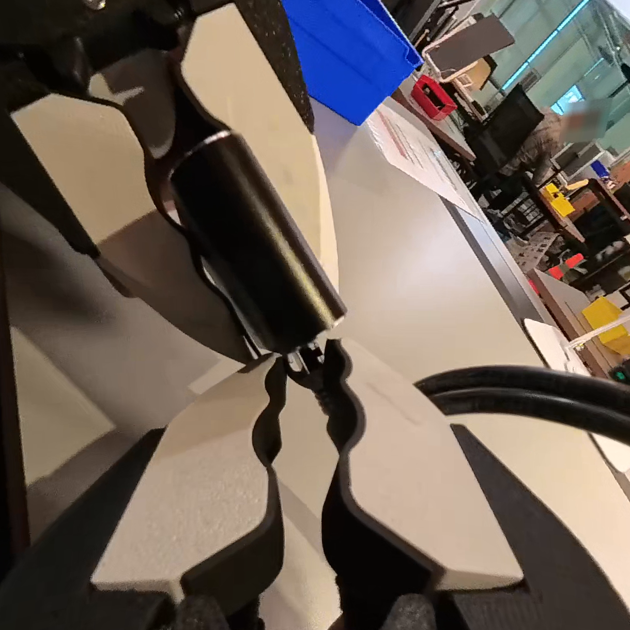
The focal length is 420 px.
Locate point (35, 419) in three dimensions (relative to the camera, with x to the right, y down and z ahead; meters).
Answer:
(-0.096, 0.037, 0.138)

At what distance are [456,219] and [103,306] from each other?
0.595m

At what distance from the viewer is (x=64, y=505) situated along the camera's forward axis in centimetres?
12.6

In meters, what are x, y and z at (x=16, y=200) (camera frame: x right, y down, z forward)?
(-0.131, -0.047, 0.192)

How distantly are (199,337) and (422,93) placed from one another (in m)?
2.665

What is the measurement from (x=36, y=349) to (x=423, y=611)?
15.9 centimetres

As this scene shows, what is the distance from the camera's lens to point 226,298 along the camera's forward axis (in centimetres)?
13.0

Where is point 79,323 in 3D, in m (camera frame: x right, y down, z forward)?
(-0.097, 0.006, 0.172)

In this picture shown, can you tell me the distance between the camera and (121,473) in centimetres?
7.8

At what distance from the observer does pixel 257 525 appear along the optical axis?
0.066 metres

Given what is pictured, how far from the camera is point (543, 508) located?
70 mm

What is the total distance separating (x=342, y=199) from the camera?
0.430 metres

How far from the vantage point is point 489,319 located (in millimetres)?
503

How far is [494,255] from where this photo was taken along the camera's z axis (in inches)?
27.57

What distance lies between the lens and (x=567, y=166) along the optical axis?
372.3 cm

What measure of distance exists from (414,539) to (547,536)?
2.3cm
